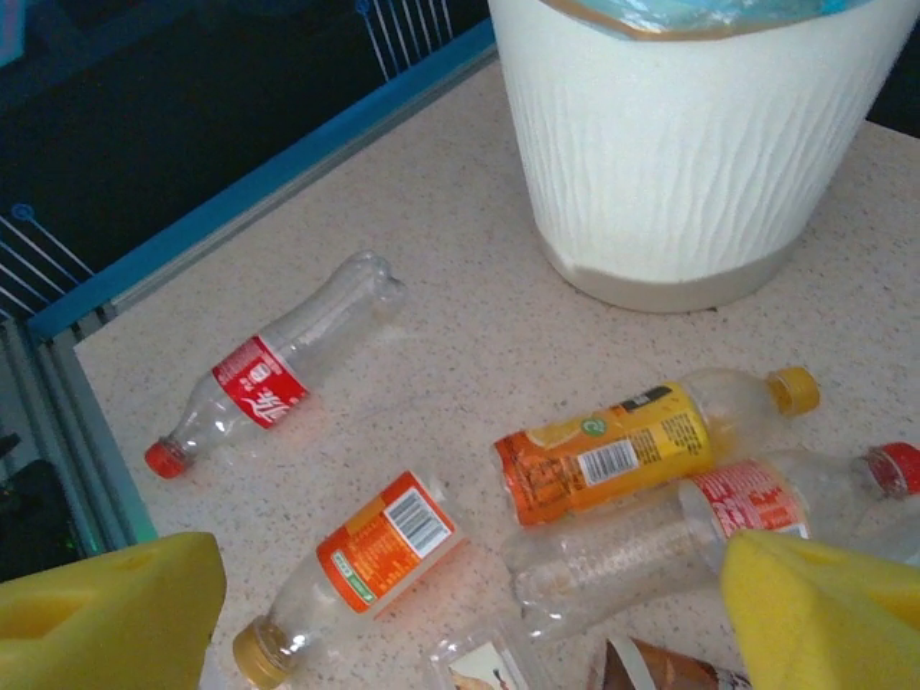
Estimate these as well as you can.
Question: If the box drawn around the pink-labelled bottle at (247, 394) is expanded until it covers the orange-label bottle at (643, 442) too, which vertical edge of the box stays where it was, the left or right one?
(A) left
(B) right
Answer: (A) left

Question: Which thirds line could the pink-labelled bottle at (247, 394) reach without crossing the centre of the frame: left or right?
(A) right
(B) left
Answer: (B) left

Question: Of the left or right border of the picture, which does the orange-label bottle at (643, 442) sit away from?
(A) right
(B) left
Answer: (B) left

